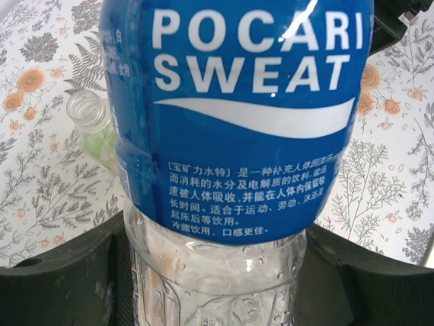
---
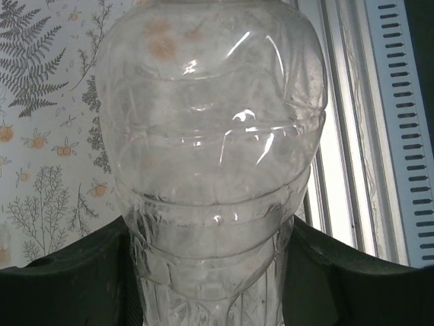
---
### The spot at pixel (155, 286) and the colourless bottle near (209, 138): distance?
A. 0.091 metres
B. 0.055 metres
B

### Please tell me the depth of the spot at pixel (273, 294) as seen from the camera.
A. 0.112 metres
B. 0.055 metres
A

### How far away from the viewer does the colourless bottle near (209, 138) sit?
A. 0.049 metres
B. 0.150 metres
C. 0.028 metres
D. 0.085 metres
D

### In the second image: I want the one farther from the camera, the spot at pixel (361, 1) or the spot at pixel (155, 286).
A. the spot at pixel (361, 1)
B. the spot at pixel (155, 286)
A

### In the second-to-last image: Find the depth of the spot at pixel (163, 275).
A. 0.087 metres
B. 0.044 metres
A

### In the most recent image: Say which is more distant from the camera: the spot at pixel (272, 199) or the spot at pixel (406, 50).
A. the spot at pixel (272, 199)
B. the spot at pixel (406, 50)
B

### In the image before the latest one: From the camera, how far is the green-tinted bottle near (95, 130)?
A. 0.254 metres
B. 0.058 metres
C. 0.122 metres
A

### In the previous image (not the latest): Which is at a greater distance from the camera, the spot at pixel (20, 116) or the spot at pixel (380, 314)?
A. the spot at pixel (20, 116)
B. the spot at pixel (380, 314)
A

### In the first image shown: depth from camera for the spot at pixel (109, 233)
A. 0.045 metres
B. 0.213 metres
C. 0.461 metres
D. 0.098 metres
D

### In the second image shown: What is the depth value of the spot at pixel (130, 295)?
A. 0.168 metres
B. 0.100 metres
B

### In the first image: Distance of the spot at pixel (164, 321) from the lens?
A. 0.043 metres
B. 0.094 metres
B

